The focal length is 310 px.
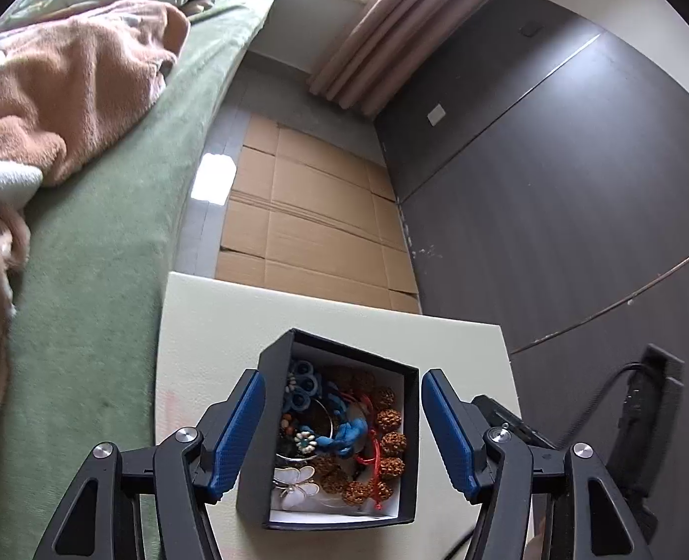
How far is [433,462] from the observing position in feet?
0.829

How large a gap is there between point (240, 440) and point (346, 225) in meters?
0.990

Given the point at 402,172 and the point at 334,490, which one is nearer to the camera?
the point at 334,490

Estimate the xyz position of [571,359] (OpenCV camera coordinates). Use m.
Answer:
(0.551, 0.185, 0.575)

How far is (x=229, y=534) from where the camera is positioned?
135mm

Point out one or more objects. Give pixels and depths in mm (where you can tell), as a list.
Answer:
- dark wall [562,197]: 663 mm
- black jewelry box [267,426]
- peach blanket [39,88]
- green bed [90,247]: 169 mm
- pale tabletop [220,311]: 212 mm
- blue knotted ornament [305,386]: 188 mm

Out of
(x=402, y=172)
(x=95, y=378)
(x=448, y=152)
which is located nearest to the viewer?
(x=95, y=378)

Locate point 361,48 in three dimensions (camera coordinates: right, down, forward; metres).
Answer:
(0.082, -1.056, 1.099)

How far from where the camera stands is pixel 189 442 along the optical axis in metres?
0.068

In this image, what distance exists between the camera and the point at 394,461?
17.6 cm

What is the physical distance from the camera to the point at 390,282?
102.7 centimetres

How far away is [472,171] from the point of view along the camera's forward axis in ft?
3.144

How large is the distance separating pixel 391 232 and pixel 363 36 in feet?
3.005

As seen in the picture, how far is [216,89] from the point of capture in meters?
0.357

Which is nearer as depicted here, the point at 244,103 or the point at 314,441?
the point at 314,441

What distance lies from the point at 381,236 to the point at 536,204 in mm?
568

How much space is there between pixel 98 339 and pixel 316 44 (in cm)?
159.3

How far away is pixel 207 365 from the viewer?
188mm
